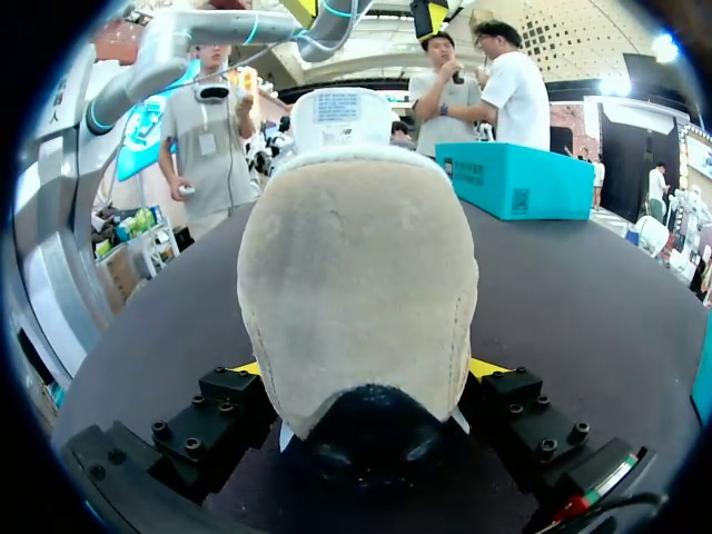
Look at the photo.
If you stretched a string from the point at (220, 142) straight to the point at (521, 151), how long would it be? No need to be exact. roughly 1.10 m
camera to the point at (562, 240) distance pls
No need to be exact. roughly 0.28 m
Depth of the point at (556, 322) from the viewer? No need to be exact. roughly 0.15 m
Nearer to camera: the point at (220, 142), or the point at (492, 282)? the point at (492, 282)
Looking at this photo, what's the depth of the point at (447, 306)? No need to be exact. roughly 0.06 m
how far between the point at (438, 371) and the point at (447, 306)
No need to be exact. roughly 0.02 m
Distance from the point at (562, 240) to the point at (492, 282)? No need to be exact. roughly 0.21 m
